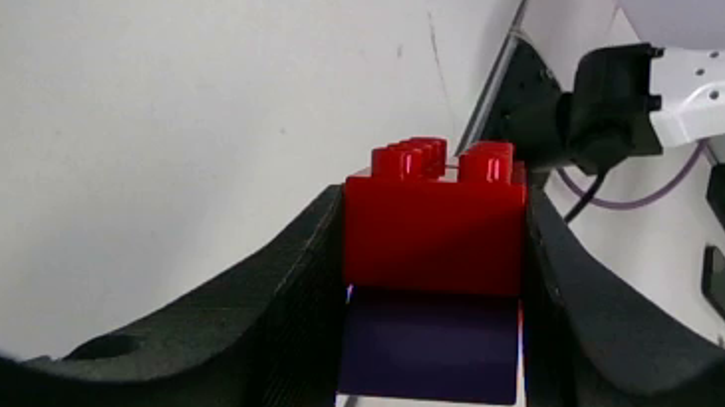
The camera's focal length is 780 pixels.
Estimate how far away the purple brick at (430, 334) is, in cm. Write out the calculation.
True span ≈ 1.7 cm
Edges: (426, 398), (434, 295)
Span in pixels = √((434 - 426)² + (398 - 295)²) = 103 px
Distance = focal length · true span / span in pixels = 780 · 1.7 / 103 = 12.9 cm
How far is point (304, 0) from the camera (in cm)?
54.0
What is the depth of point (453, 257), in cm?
13.1
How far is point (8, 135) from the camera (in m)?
0.37
